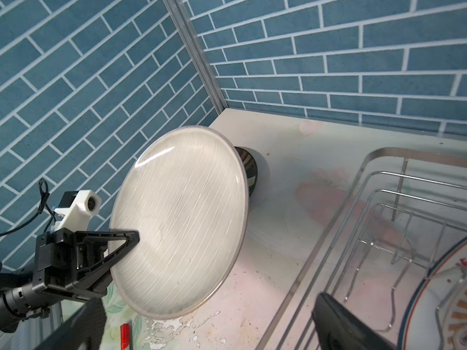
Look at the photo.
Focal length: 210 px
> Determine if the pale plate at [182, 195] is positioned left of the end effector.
yep
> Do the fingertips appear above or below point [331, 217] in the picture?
below
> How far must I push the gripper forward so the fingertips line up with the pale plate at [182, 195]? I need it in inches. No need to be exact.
6 inches
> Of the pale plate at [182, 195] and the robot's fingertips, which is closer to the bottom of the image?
the robot's fingertips
